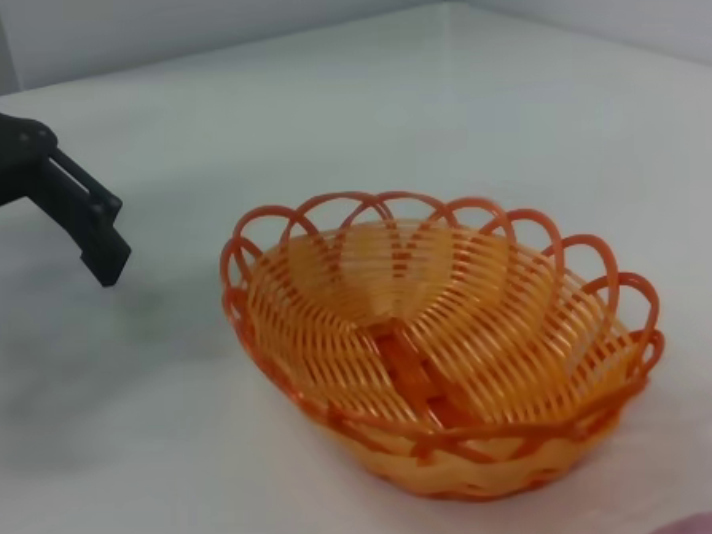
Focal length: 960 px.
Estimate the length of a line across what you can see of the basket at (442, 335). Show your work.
Real size ≈ 12.3 cm
Opposite edges: (235, 329), (656, 364)
Apparent size = √((656 - 235)² + (364 - 329)²) = 422 px
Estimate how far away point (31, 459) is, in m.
0.328
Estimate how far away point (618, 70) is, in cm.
63.5
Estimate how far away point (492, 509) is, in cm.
27.7
